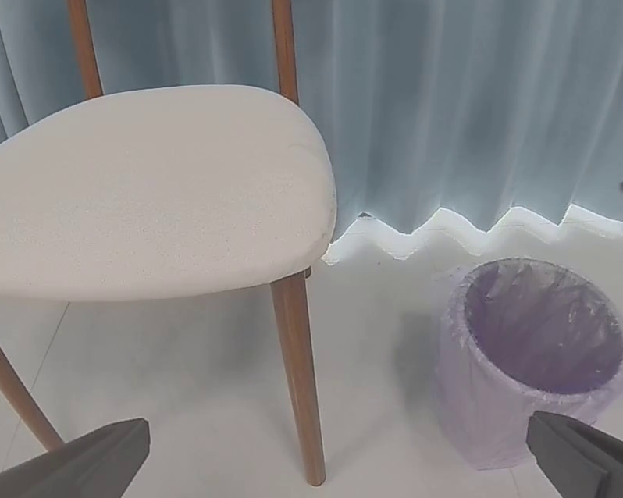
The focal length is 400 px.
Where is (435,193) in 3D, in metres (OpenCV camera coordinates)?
(0.282, -0.125, 0.893)

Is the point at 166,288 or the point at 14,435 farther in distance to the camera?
the point at 14,435

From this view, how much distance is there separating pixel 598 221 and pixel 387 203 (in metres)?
0.636

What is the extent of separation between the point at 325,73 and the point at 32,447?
89.5 centimetres

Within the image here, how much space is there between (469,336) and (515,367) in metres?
0.215

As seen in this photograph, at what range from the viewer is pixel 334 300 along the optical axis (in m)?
0.867

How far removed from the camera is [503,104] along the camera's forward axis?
2.583ft

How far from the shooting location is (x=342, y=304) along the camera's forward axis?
86.2 centimetres

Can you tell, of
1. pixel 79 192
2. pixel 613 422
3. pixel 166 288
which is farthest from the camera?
pixel 613 422

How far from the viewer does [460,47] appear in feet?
2.237

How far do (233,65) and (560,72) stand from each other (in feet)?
2.224

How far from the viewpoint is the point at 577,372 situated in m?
0.515

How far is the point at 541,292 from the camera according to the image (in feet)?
1.842

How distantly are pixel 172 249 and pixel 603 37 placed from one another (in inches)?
35.91

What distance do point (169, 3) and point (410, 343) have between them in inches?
30.03

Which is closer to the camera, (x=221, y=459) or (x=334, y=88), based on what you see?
(x=221, y=459)

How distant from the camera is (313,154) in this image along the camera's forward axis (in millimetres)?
350

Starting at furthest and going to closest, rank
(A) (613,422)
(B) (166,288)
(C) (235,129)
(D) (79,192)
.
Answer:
(A) (613,422) > (C) (235,129) > (D) (79,192) > (B) (166,288)

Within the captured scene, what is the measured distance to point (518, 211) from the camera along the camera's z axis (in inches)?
39.94

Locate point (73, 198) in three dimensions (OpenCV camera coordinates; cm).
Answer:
(-20.1, -4.1, 31.3)

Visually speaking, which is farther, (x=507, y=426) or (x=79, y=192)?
(x=507, y=426)

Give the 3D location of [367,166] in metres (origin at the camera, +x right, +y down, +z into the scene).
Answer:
(0.123, -0.182, 0.876)

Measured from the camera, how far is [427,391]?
0.677 metres
